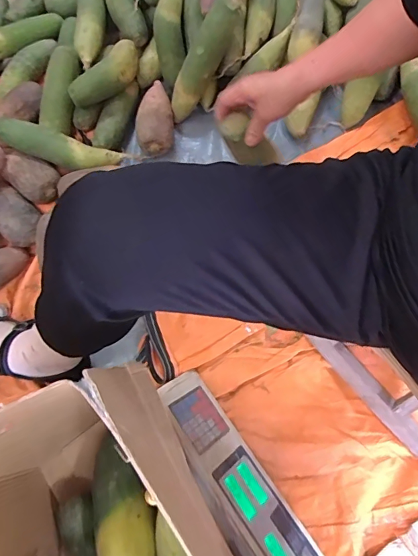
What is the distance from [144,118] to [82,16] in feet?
0.851

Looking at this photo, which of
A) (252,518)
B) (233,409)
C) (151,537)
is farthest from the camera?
(233,409)

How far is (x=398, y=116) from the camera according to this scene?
813mm

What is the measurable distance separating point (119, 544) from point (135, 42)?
82.0cm

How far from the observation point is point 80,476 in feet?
1.821

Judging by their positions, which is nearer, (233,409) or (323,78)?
(323,78)

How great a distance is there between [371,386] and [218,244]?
1.476 feet

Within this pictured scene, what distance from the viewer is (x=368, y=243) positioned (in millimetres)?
357

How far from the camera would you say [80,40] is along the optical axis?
80.1cm

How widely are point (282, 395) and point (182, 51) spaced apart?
2.139 feet

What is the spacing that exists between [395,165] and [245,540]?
47.7cm

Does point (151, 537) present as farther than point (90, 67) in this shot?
No

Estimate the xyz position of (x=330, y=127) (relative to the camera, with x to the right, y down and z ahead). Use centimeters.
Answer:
(24.5, -30.4, 81.7)

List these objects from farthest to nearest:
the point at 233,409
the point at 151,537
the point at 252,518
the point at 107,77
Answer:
the point at 107,77
the point at 233,409
the point at 252,518
the point at 151,537

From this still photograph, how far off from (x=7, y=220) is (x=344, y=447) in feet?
2.117

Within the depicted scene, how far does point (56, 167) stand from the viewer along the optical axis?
2.520 feet

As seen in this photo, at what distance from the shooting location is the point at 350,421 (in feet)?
2.091

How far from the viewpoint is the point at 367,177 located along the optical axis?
1.260ft

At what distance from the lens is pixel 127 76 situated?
30.86 inches

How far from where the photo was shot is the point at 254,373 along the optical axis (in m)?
0.678

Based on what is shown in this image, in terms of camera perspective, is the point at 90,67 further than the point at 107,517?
Yes

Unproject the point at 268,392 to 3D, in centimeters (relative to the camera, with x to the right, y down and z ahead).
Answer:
(9.4, 17.7, 66.4)

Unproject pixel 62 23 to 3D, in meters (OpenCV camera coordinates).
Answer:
(-0.320, -0.559, 0.884)
